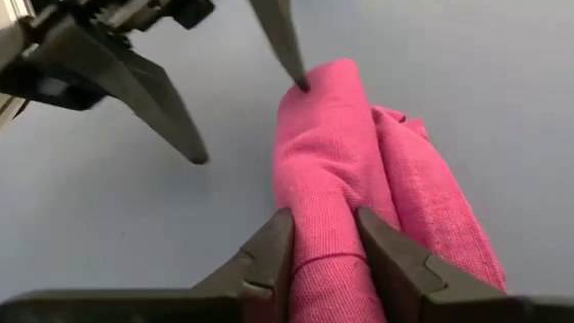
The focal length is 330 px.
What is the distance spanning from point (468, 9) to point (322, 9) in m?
0.106

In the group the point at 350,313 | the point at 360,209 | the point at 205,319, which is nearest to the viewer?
the point at 205,319

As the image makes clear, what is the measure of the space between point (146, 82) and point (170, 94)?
0.012 metres

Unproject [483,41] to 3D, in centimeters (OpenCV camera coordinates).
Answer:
(11.6, -7.1, 19.0)

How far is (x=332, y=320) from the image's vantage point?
7.3cm

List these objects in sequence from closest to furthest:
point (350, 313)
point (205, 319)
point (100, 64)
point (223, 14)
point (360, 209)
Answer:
1. point (205, 319)
2. point (350, 313)
3. point (360, 209)
4. point (100, 64)
5. point (223, 14)

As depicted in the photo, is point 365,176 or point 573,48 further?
point 573,48

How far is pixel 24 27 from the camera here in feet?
0.481

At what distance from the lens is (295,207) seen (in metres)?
0.096

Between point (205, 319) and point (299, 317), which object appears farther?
point (299, 317)

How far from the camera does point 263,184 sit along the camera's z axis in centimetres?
15.8

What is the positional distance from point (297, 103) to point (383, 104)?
61 millimetres

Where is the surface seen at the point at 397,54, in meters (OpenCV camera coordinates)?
(0.067, -0.065, 0.198)

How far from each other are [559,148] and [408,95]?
0.069m

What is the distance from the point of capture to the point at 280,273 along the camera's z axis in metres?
0.066

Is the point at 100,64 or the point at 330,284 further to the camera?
the point at 100,64

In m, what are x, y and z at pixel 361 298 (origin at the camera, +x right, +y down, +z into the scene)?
(0.017, 0.032, 0.076)

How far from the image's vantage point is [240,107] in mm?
202

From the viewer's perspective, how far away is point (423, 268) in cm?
6.6

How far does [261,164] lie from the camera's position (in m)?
0.167

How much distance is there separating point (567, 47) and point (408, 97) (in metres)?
0.090

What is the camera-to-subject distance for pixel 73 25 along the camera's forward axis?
5.59 inches

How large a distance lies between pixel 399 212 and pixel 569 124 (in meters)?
0.095
